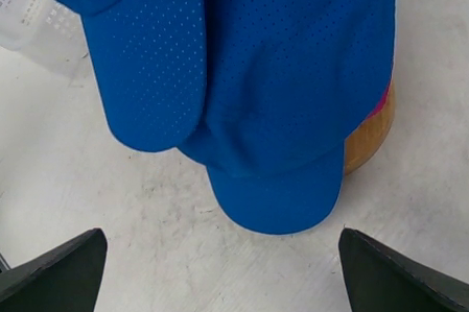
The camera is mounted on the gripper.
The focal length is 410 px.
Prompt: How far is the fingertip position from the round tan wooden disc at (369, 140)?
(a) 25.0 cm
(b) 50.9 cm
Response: (a)

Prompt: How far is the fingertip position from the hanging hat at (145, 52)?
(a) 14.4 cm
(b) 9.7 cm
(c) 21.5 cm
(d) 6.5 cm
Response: (b)

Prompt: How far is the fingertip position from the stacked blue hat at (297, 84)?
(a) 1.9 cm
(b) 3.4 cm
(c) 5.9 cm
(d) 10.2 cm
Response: (d)

